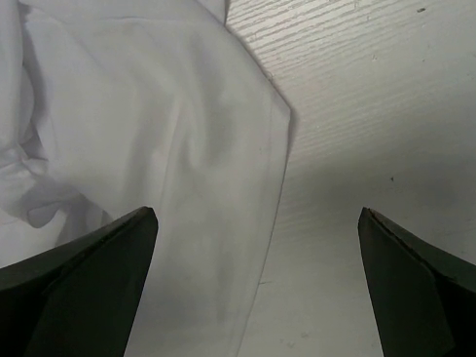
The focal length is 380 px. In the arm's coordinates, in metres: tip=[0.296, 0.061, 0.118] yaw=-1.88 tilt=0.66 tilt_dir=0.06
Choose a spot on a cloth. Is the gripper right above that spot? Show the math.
Cloth: at (113, 99)
Going straight down, the gripper lands at: (307, 158)
Gap right in the picture ~ -0.141 m
Gap up in the picture ~ 0.034 m
Picture right, in the arm's axes = (cos(yaw), sin(yaw)) = (cos(-1.88), sin(-1.88)) = (-0.304, -0.953)
Picture up, in the arm's axes = (-sin(yaw), cos(yaw)) = (0.953, -0.304)
Move = gap right * picture right + gap up * picture up = -0.141 * (-0.304, -0.953) + 0.034 * (0.953, -0.304) = (0.075, 0.124) m
Goal = tip + move = (0.296, 0.061) + (0.075, 0.124) = (0.371, 0.185) m
Distance to move = sqrt(0.075**2 + 0.124**2) = 0.145 m
Lined up (within 0.02 m)? 0.145 >= 0.02, so no
